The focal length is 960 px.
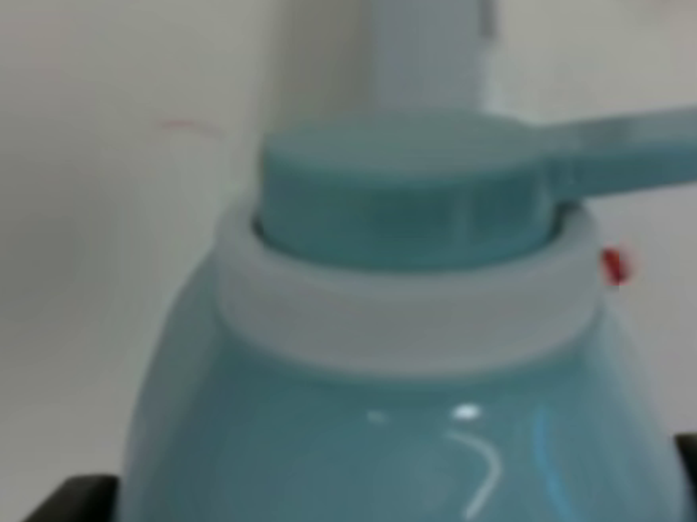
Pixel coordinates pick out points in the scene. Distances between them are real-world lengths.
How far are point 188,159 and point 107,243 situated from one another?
4.9 cm

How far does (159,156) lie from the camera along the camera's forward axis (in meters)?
0.39

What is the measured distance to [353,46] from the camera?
0.36 m

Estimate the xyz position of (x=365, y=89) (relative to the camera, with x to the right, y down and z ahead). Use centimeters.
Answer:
(0.7, -6.5, 36.7)

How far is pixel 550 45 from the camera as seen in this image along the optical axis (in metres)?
0.35

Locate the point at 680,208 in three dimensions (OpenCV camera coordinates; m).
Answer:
(0.119, -0.019, 0.346)

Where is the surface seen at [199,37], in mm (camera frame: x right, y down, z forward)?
(-58, -87, 378)

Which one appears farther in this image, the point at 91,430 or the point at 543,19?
the point at 91,430

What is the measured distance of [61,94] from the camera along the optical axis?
1.286ft

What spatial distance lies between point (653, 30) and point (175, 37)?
180mm

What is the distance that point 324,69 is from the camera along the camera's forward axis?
0.37m

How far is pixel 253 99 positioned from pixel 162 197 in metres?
0.05

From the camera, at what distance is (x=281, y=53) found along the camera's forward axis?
371 mm

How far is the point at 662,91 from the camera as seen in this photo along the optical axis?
0.34 m

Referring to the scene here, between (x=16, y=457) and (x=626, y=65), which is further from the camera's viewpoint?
(x=16, y=457)

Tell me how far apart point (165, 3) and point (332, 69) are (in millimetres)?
71

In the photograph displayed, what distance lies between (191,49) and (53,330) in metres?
0.13

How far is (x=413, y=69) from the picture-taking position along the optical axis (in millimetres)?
294

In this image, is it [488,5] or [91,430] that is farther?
[91,430]

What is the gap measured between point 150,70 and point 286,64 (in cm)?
5.6

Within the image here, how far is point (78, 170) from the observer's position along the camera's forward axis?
394 millimetres
